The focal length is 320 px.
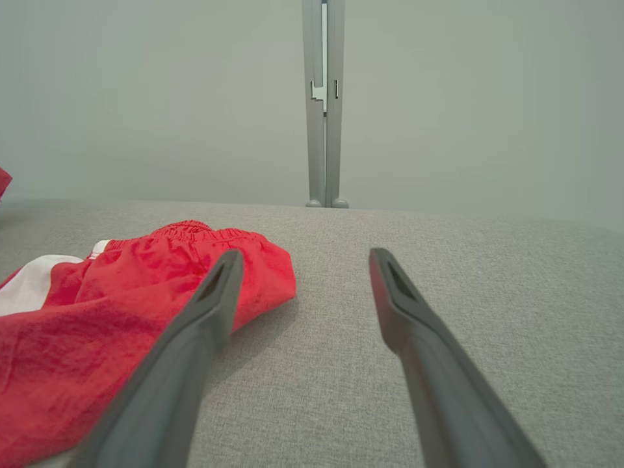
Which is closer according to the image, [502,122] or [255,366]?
[255,366]

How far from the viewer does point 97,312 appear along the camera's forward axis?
166 mm

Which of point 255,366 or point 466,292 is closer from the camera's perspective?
point 255,366

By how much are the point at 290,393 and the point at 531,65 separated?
2.053 feet

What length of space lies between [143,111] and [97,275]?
0.55m

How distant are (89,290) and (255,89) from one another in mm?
504

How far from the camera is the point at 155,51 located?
0.57m

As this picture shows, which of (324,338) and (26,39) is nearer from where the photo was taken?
(324,338)

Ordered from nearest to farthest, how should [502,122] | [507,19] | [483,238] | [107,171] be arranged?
[483,238]
[507,19]
[502,122]
[107,171]

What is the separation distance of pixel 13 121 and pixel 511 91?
1.02 m

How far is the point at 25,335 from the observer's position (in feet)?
0.52

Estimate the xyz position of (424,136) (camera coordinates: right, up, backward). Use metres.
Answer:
(0.211, 0.183, -0.614)

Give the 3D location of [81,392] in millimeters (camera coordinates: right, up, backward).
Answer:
(-123, -85, -161)

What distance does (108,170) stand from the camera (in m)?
0.71

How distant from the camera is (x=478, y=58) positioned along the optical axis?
21.13 inches

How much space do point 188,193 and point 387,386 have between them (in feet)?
2.11

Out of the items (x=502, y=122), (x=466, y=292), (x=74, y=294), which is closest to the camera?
(x=74, y=294)

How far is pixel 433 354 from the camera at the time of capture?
0.07 metres

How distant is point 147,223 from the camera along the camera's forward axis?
1.227ft

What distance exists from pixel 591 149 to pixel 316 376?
678mm

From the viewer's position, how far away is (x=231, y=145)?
652 millimetres

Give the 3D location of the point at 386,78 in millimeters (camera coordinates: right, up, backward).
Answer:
(131, 273, -569)

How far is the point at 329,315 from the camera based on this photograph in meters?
0.25
